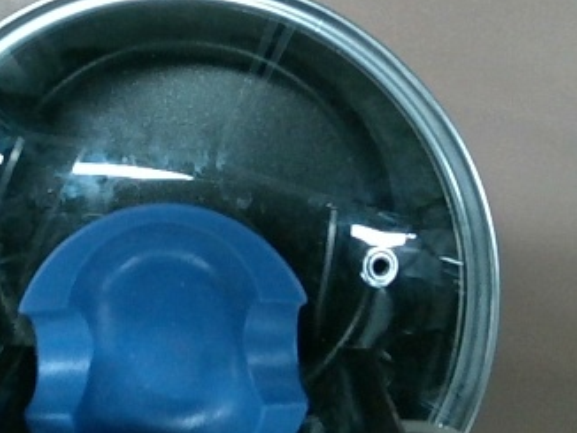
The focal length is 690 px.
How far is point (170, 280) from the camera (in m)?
0.14
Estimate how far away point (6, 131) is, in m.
0.19
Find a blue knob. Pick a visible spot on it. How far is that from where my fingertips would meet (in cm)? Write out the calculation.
Where the fingertips would meet: at (185, 374), depth ≈ 16.4 cm
Blue knob: at (165, 363), depth ≈ 13.7 cm
Ahead = object depth − fingertip depth = 13.7 − 16.4 = -2.7 cm
Right of the fingertips ≈ -0.2 cm
Down from the fingertips ≈ -1.3 cm
Distance = √(ahead² + right² + down²) = √((-2.7)² + (-0.2)² + (-1.3)²) = 3.0 cm
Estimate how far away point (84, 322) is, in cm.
13.8
